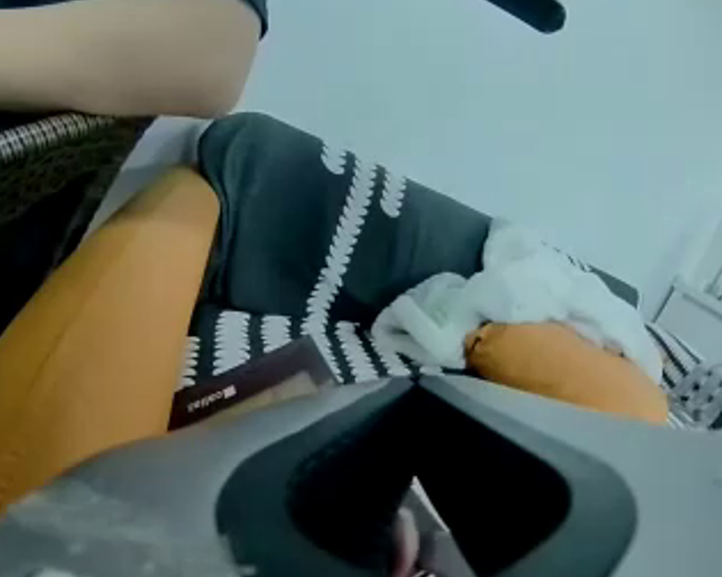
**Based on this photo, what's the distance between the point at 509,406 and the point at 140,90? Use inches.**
10.6 in

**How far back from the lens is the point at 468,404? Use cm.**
9.0 cm

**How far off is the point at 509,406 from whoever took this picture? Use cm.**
8.6 cm

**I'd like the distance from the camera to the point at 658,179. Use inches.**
36.1 in

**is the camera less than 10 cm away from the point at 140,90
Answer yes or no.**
no

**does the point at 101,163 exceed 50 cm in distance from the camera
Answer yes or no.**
no

